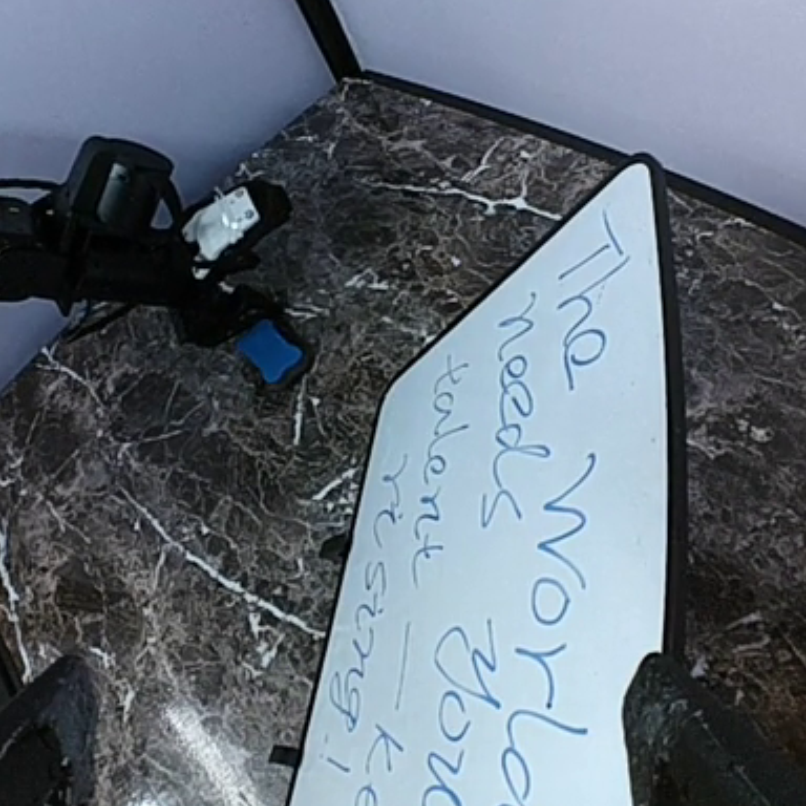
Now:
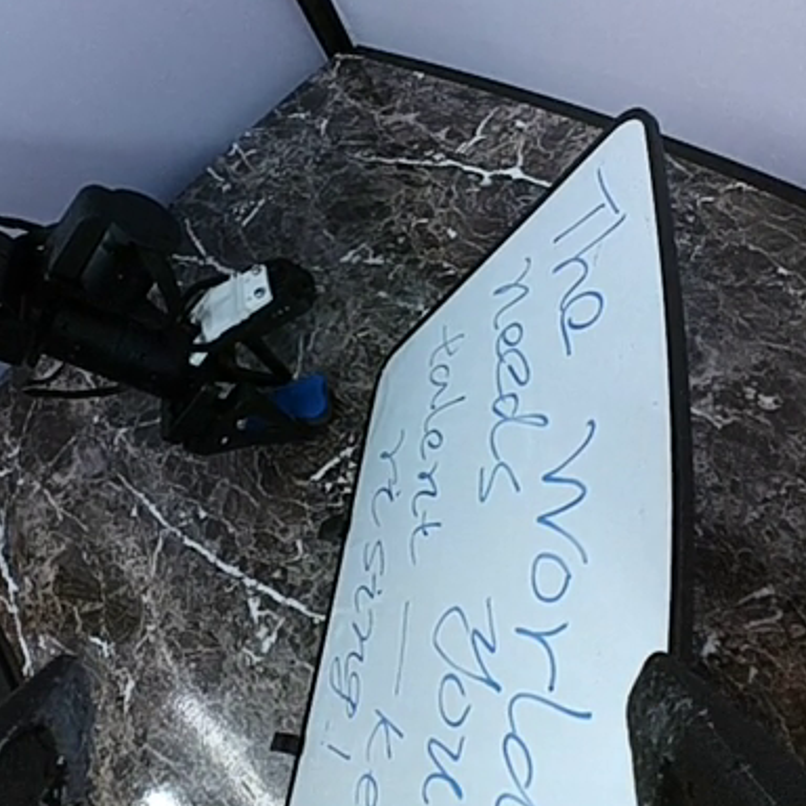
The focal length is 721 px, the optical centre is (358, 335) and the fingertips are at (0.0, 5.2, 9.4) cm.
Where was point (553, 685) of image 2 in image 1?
[551, 702]
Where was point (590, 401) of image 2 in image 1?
[592, 435]
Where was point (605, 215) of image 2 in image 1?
[609, 255]
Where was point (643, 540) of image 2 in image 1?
[639, 568]
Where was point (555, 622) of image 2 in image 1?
[553, 643]
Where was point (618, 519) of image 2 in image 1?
[616, 548]
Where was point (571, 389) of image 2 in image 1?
[574, 422]
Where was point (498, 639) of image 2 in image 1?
[498, 658]
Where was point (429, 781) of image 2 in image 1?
[428, 793]
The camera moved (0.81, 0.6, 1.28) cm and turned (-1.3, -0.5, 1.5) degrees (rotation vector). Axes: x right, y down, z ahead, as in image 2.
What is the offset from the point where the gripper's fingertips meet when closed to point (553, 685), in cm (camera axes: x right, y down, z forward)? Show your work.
Same point in image 1: (551, 702)
Lens distortion: too large to triangulate
Estimated depth ~ 21.0 cm
Right of the camera ~ 6.3 cm
Down from the camera ~ 11.4 cm
Offset = (right, down, depth) - fingertips = (6.3, 11.4, 21.0) - (0.0, 5.2, 9.4) = (6.3, 6.2, 11.6) cm
Would closing now pinch that exact spot? no
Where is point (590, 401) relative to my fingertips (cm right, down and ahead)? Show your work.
Same point in image 1: (592, 435)
Lens distortion: too large to triangulate
Estimated depth ~ 26.0 cm
Right of the camera ~ 8.7 cm
Down from the camera ~ 2.5 cm
Offset = (right, down, depth) - fingertips = (8.7, 2.5, 26.0) - (0.0, 5.2, 9.4) = (8.7, -2.7, 16.6) cm
Would closing now pinch that exact spot? no
